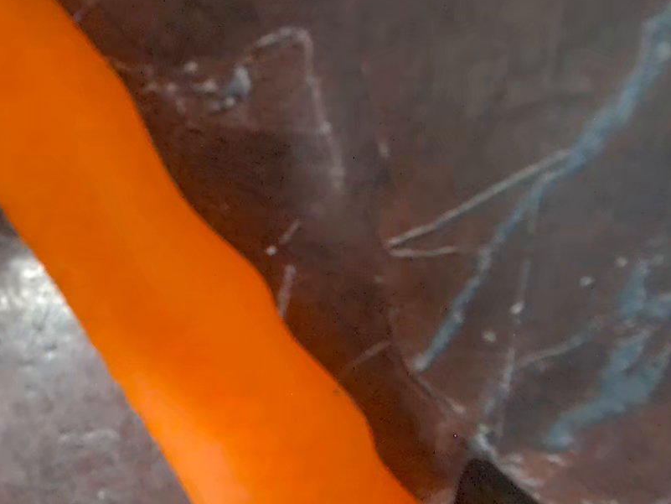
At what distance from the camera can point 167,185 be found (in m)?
0.059

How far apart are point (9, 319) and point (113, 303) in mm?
26

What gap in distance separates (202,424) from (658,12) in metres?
0.070

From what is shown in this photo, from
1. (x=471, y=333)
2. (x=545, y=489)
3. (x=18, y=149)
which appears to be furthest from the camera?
(x=545, y=489)

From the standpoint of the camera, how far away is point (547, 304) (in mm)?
97

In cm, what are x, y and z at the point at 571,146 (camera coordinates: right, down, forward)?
(2.9, -1.3, 8.3)

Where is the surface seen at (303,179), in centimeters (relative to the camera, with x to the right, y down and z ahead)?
(-0.5, -0.9, 7.5)

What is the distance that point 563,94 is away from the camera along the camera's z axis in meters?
0.078

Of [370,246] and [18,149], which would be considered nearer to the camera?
[18,149]

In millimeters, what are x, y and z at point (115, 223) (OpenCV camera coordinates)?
(-23, -3, 56)

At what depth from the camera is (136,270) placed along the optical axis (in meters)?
0.059

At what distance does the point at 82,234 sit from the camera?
0.182 ft

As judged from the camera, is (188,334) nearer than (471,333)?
Yes

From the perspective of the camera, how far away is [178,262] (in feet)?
0.199

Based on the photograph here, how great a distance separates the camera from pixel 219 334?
6.6 centimetres

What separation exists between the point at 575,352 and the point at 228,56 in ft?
0.234

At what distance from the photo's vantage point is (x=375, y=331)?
0.303ft

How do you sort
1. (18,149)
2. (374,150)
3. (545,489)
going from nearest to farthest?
(18,149), (374,150), (545,489)

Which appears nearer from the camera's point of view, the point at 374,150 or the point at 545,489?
the point at 374,150

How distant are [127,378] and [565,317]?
66 mm

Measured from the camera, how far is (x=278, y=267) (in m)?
0.081

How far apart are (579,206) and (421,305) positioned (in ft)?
0.079

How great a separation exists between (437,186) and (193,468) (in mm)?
47
